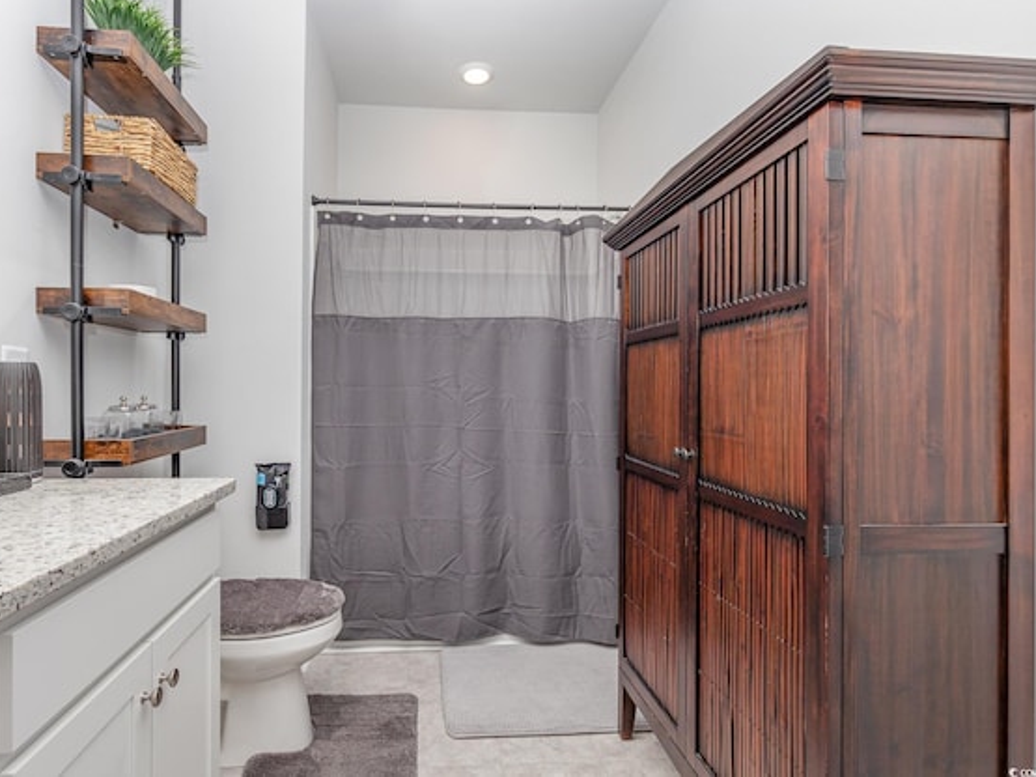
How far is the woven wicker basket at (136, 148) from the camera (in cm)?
172.3
